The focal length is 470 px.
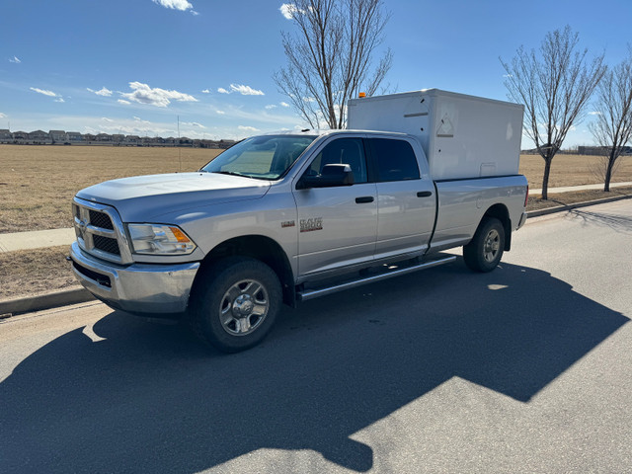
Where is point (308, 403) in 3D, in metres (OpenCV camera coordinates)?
(-0.05, 1.19, 3.34)

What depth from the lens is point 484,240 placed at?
680cm

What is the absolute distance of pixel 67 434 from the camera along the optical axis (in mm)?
2934

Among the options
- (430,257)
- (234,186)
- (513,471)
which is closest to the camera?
(513,471)

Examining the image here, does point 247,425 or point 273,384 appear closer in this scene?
point 247,425

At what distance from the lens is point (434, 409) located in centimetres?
328

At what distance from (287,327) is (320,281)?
3.27 feet

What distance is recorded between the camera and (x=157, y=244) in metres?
3.59

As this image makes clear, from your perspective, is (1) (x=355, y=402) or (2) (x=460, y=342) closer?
(1) (x=355, y=402)

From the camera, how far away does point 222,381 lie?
3.64 meters

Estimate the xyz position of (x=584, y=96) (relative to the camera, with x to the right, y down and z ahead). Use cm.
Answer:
(851, -447, 1486)

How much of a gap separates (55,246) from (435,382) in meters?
6.09

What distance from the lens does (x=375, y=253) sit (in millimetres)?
5258

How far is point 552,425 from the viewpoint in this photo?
311 cm

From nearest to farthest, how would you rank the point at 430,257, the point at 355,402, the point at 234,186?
the point at 355,402 → the point at 234,186 → the point at 430,257

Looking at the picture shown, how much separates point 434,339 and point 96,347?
3130mm

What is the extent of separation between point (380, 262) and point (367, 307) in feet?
1.82

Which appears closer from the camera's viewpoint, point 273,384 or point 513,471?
point 513,471

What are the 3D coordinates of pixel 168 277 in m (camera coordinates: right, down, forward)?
(-1.13, 0.31, 3.59)

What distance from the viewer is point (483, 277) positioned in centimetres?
680

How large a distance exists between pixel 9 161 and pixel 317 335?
133 feet

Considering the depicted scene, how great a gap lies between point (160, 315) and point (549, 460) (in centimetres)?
287

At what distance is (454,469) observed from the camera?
2.65 m
